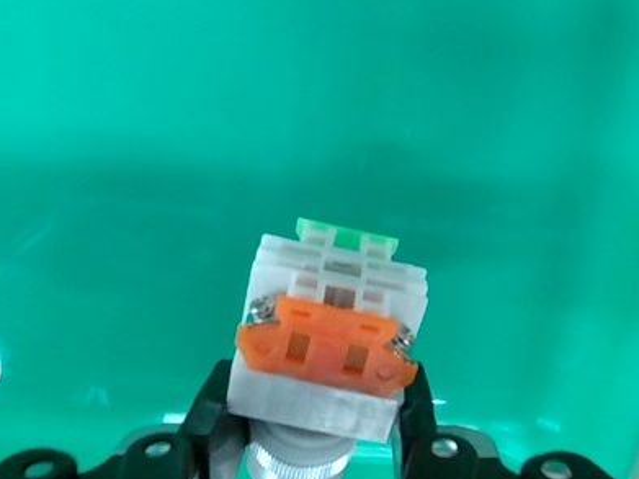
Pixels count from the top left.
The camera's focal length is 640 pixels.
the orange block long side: 4 centimeters
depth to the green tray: 20 centimeters
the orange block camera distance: 12 centimeters
